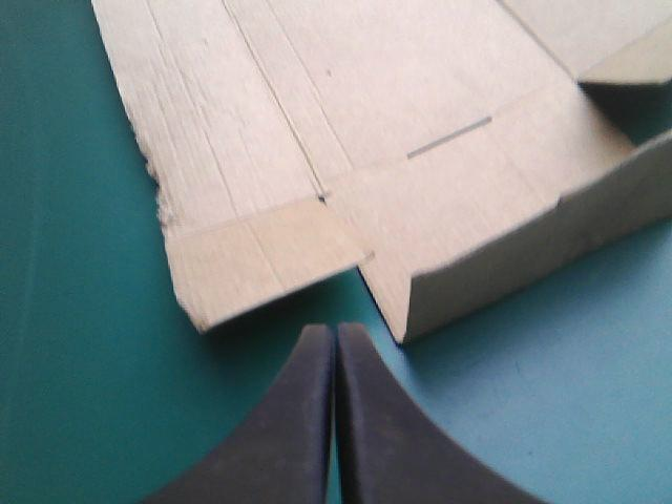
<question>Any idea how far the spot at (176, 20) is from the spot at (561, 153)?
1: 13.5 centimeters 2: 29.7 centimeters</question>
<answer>2: 29.7 centimeters</answer>
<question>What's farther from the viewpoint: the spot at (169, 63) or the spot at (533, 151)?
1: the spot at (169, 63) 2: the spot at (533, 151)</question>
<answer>1: the spot at (169, 63)</answer>
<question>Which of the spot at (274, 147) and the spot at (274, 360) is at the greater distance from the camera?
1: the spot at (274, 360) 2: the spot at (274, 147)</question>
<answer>2: the spot at (274, 147)</answer>
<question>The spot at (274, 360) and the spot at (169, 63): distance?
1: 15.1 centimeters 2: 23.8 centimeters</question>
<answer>2: 23.8 centimeters</answer>
